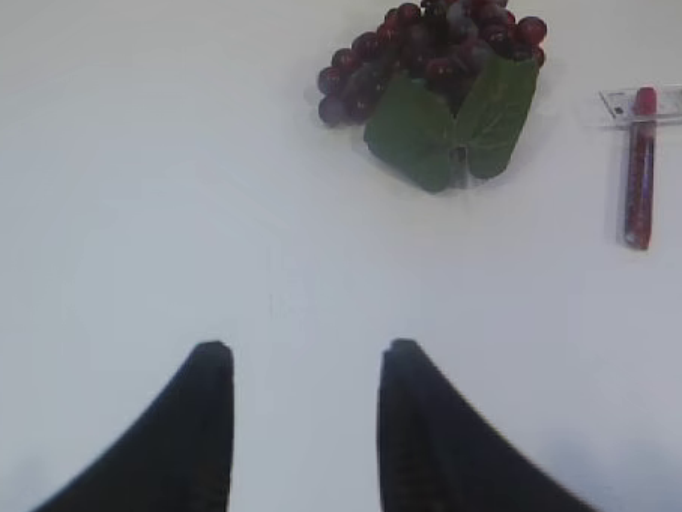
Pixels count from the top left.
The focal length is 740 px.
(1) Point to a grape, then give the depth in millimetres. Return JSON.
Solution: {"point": [442, 50], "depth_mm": 474}
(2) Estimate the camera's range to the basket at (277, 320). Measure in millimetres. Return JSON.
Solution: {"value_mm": null}
